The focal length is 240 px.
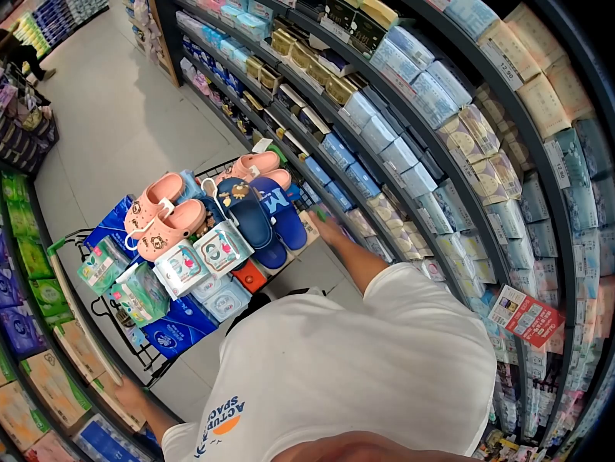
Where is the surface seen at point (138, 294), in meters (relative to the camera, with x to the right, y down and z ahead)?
(-0.390, 0.146, 0.431)

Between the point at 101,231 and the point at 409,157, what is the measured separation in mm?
923

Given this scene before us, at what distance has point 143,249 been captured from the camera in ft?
1.55

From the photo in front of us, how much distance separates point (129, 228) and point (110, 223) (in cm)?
9.2

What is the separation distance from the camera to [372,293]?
38.8 centimetres

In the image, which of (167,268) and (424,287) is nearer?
(424,287)

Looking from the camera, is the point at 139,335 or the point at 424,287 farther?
the point at 139,335

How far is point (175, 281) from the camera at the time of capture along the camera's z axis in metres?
0.46

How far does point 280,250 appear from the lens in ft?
2.20

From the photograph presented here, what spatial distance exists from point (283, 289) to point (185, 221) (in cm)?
136.7

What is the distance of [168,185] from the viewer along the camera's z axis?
0.53m

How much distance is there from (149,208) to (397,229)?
874mm

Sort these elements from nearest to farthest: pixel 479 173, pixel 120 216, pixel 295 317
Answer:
pixel 295 317 < pixel 479 173 < pixel 120 216

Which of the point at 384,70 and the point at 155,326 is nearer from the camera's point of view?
the point at 384,70

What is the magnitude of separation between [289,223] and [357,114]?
402 mm

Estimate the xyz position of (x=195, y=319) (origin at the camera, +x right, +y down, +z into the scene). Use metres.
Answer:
(-0.298, 0.238, 0.551)

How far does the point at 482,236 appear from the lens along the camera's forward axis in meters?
0.54

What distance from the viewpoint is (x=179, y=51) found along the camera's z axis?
3.698 ft

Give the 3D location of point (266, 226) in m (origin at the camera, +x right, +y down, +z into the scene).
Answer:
(-0.101, -0.010, 0.583)

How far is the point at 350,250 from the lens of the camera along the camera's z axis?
54.1 cm

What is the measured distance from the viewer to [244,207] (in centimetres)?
59.7

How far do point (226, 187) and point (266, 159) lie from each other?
0.20 m

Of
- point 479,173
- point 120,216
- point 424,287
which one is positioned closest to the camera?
point 424,287
